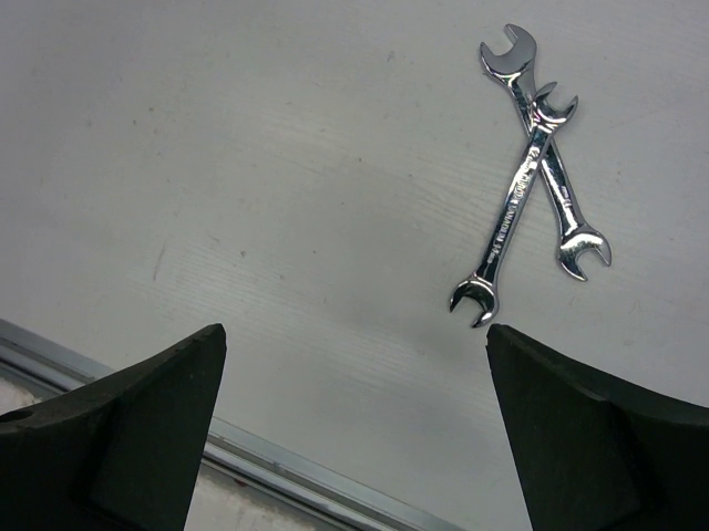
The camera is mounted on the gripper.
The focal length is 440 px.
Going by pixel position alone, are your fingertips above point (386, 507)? yes
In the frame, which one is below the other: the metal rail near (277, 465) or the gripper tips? the metal rail near (277, 465)
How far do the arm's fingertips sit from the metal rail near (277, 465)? 0.193 m
